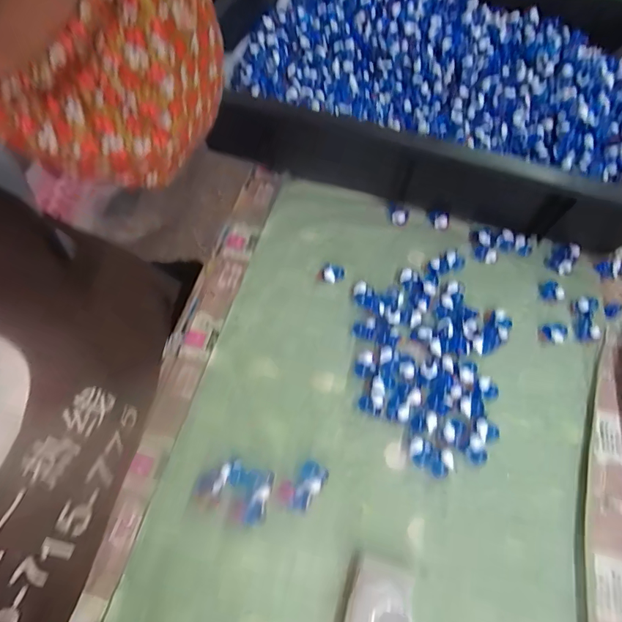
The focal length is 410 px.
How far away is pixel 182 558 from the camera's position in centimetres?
28.4

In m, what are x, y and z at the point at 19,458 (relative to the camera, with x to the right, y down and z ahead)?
(-0.147, 0.073, 0.228)

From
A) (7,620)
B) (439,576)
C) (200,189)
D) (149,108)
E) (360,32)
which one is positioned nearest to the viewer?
(149,108)

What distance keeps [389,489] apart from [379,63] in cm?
42.2

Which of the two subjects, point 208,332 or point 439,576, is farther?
point 208,332

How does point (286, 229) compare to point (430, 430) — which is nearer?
point (430, 430)

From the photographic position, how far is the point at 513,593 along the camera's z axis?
272 millimetres

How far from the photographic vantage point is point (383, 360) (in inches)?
12.78

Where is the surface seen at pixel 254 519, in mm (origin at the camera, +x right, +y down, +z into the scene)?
(-36, 135, 289)

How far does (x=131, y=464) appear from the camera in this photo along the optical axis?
0.308 metres

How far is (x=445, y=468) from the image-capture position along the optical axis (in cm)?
29.5

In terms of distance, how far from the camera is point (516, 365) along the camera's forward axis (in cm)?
32.7

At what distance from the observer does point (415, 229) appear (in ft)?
1.261

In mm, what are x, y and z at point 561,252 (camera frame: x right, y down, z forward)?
(227, -54, 359)

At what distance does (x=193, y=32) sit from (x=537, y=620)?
0.378 metres

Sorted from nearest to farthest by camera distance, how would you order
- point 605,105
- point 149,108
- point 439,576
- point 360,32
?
point 149,108 < point 439,576 < point 605,105 < point 360,32

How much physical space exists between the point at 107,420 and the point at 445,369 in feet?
0.758

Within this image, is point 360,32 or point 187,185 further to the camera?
point 187,185

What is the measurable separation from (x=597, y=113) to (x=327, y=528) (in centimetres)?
41.1

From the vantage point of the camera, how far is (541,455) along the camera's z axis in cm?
30.4

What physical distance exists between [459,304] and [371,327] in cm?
8.0

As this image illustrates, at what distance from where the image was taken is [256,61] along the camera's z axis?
0.398 metres

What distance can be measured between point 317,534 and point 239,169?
1.213 m
